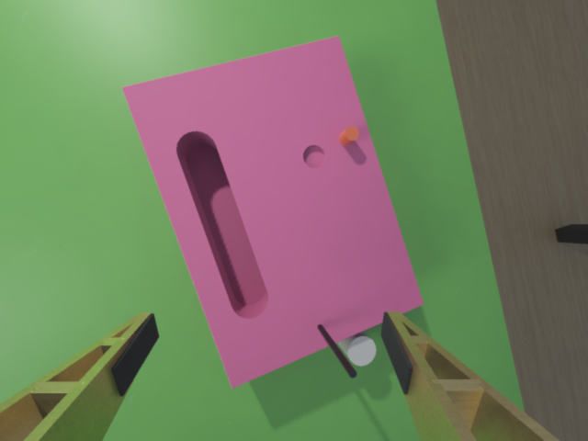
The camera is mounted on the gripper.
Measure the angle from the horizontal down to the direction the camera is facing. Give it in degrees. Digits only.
80
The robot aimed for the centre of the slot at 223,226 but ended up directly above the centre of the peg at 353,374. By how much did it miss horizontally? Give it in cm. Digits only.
10.2
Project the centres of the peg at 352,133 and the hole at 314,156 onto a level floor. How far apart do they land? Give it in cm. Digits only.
2.8
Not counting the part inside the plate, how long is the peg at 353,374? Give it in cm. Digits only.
6.3
